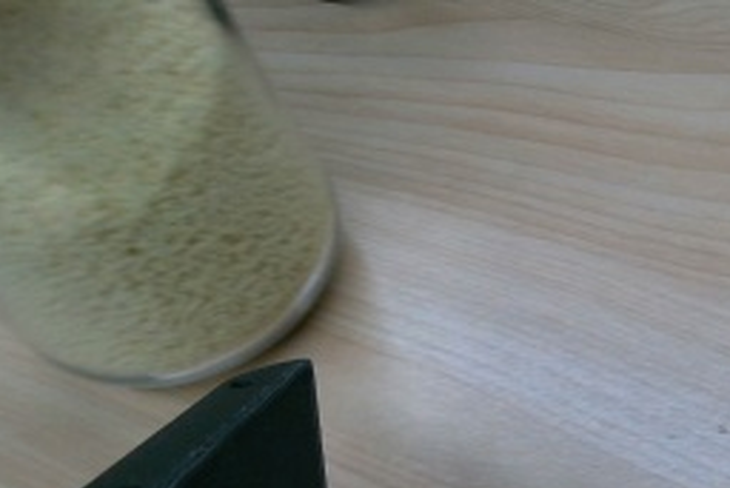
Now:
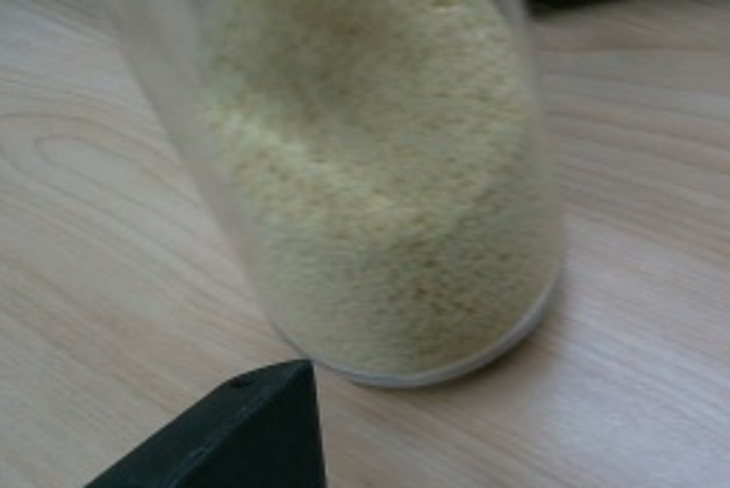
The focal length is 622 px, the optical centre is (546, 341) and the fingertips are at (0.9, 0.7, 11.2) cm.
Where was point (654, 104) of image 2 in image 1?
[458, 76]
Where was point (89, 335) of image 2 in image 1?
out of view
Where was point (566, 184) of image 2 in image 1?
[359, 164]
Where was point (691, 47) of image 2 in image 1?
[500, 17]
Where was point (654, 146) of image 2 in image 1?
[454, 119]
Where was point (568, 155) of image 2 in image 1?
[369, 136]
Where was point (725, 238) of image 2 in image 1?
[519, 203]
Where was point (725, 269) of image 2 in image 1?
[518, 234]
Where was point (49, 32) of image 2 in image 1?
out of view
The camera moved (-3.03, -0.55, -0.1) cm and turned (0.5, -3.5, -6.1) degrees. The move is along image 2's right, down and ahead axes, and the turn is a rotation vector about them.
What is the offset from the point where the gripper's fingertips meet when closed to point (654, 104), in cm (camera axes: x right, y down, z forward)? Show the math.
Same point in image 1: (458, 76)
Lens distortion: small
With the camera's turn undone = (458, 76) rotated by (-0.5, 3.5, 6.1) degrees = (525, 78)
Disparity in x = 525 - 654 = -129 px
Pixels from centre = 525 - 546 = -21 px
Depth = (focal length · move right - pixels from centre · move ahead) / disparity = (622 · (-3.03) - (-21) · (-0.1)) / (-129) = (-1884.66 - 2.1) / (-129) = -1886.76 / (-129) = 14.6 cm
Right of the camera = (x - centre x) · depth / focal length = (654 - 546) · 14.6 / 622 = 2.5 cm
Down from the camera = (y - centre y) · depth / focal length = (104 - 341) · 14.6 / 622 = -5.6 cm
Offset = (right, down, depth) - fingertips = (2.5, -5.6, 14.6) - (0.9, 0.7, 11.2) = (1.6, -6.3, 3.4) cm
Would closing now pinch that exact spot? no
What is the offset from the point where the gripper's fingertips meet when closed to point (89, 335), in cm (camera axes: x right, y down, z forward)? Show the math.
Same point in image 1: out of view, so can't triangulate
Depth ≈ 11.9 cm
Right of the camera = (x - centre x) · depth / focal length = (89 - 546) · 11.9 / 622 = -8.7 cm
Down from the camera = (y - centre y) · depth / focal length = (335 - 341) · 11.9 / 622 = -0.1 cm
Offset = (right, down, depth) - fingertips = (-8.7, -0.1, 11.9) - (0.9, 0.7, 11.2) = (-9.6, -0.8, 0.7) cm
Would closing now pinch that exact spot? no
